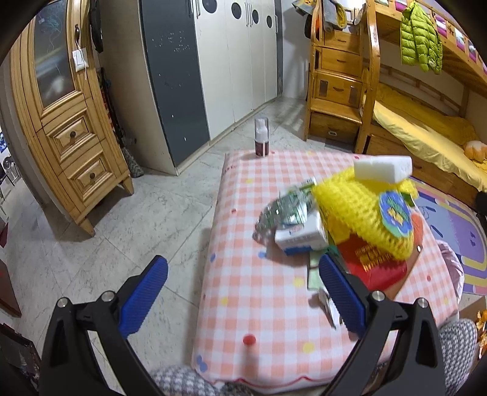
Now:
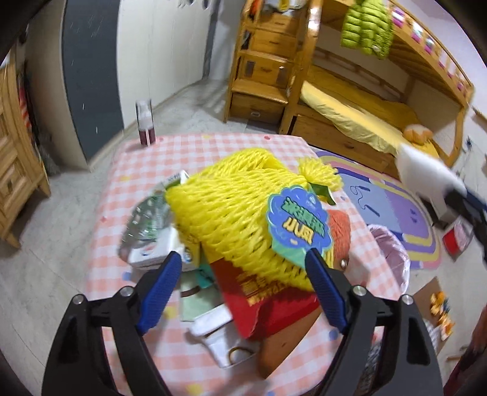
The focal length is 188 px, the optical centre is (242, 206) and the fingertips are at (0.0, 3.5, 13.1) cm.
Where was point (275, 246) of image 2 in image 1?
[384, 222]
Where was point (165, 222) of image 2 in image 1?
[309, 210]
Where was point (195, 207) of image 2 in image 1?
[337, 197]
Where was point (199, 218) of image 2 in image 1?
[340, 204]
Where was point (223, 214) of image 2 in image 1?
[355, 202]
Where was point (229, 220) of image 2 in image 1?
[359, 206]
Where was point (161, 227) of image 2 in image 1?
[306, 213]
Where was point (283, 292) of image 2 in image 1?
[385, 262]
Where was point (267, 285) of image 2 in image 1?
[375, 257]
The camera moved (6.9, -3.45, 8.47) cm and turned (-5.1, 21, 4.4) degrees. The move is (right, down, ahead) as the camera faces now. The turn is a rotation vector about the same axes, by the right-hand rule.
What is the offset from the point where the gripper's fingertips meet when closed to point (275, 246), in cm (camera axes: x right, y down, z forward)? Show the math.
Same point in image 1: (384, 222)
Lens distortion: noticeable, but triangulation still works here
With the camera's turn undone = (384, 222) rotated by (5.1, -21, -4.4) degrees = (296, 197)
Parallax in y = 197 - 246 = -49 px
Pixels from centre = 197 - 206 = -9 px
Depth = (focal length * move down - pixels from centre * move ahead) / parallax = (188 * (-3.45) - (-9) * 8.47) / (-49) = (-648.6 - (-76.23)) / (-49) = -572.37 / (-49) = 11.7 cm
Right of the camera = (x - centre x) * depth / focal length = (275 - 242) * 11.7 / 188 = 2.1 cm
Down from the camera = (y - centre y) * depth / focal length = (246 - 206) * 11.7 / 188 = 2.5 cm
From the fingertips = (right, down, depth) - fingertips = (2.1, 2.5, 11.7) - (0.0, 3.5, 13.1) = (2.1, -1.0, -1.4) cm
Between the fingers? maybe
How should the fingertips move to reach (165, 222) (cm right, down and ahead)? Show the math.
Same point in image 1: (309, 210)
Lens distortion: too large to triangulate
Estimated depth ≈ 16.4 cm
Right of the camera ≈ -7.2 cm
Down from the camera ≈ 1.5 cm
From the fingertips = (right, down, depth) - fingertips = (-7.2, 1.5, 16.4) - (0.0, 3.5, 13.1) = (-7.2, -2.0, 3.3) cm
Between the fingers? no
